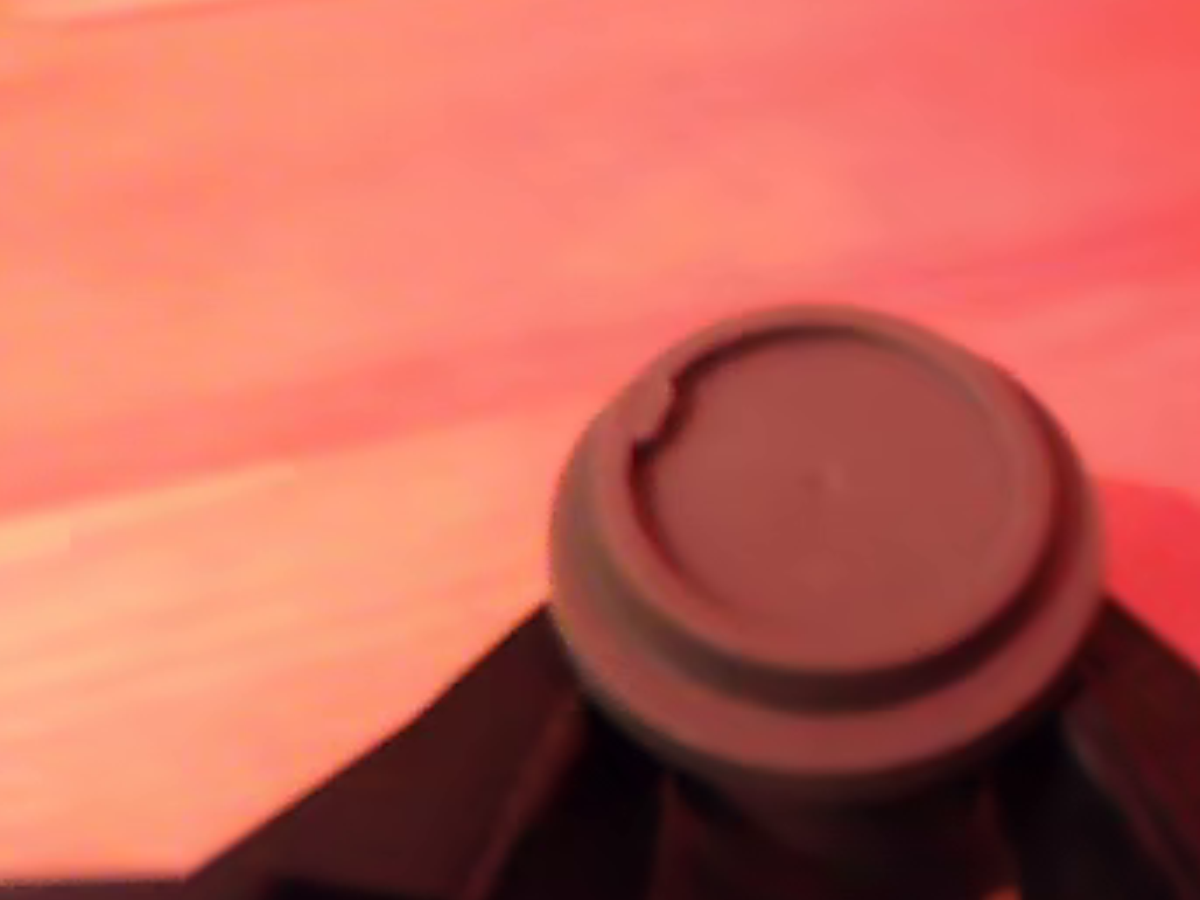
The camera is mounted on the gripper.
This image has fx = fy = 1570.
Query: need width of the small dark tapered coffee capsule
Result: 3.3 centimeters.
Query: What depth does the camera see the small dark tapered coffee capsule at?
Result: 9.1 centimeters.
